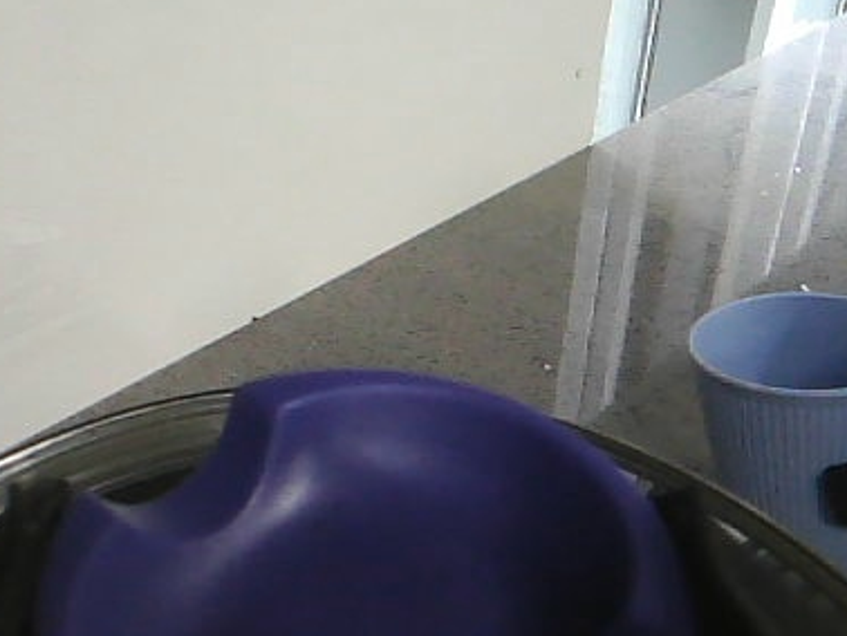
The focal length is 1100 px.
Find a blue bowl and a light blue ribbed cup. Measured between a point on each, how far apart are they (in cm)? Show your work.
Blue bowl: at (404, 614), depth ≈ 11.1 cm
Light blue ribbed cup: at (807, 375), depth ≈ 46.0 cm
Difference across the image ≈ 18.0 cm
Depth difference = 46.0 - 11.1 = 34.9 cm
Total distance = √(difference across the image² + depth difference²) = √(18.0² + 34.9²) = 39.3 cm
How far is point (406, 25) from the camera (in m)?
0.646
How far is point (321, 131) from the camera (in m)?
0.621
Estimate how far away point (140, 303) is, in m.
0.562
